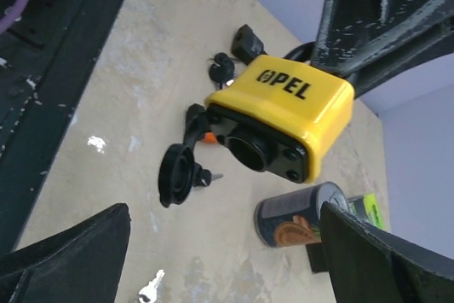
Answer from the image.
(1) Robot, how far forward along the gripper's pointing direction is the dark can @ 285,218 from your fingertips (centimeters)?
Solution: About 14.7 centimeters along the axis.
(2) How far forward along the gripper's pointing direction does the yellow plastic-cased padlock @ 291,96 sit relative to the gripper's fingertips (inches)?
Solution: Around 0.5 inches to go.
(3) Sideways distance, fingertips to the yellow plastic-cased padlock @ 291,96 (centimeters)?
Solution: 2.4 centimeters right or so.
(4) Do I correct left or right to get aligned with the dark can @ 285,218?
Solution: Going by the photo, right.
